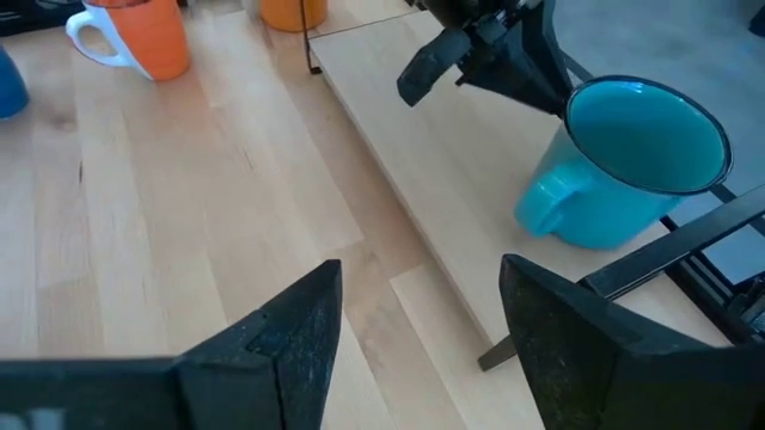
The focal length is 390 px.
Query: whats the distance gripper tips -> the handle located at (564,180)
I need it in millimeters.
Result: 205mm
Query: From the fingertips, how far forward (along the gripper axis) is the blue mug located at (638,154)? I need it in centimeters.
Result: 21.6cm
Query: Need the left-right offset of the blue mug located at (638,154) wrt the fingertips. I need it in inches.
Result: Right: 7.8in
